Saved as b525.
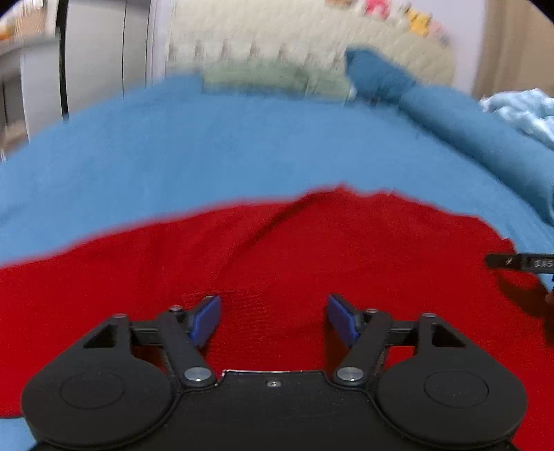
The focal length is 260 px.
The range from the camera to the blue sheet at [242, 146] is 38 cm.
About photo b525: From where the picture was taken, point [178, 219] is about 22 cm away.
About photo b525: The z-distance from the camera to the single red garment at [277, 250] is 20 cm.
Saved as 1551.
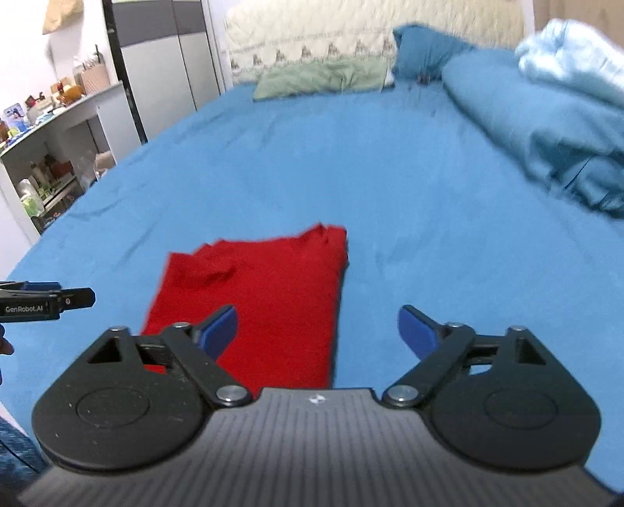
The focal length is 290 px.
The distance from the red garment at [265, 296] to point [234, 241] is 12 cm.
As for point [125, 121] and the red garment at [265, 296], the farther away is point [125, 121].
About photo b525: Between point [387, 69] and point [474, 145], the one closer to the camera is point [474, 145].
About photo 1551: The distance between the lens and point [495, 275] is 31 cm.
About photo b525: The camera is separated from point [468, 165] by 54 cm.
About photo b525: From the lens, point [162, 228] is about 20 cm away.
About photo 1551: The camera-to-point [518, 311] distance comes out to 26 cm.
